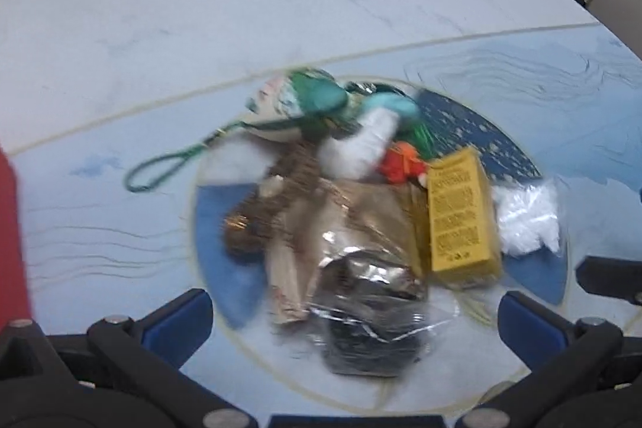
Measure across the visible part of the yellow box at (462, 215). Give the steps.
Physical span ≈ 7.9 cm
Edges: (458, 149), (467, 286)
Span in the image = √((467 - 458)² + (286 - 149)²) = 137 px
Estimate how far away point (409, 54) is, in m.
0.36
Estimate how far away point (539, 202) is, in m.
0.26
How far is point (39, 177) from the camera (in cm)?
23.3
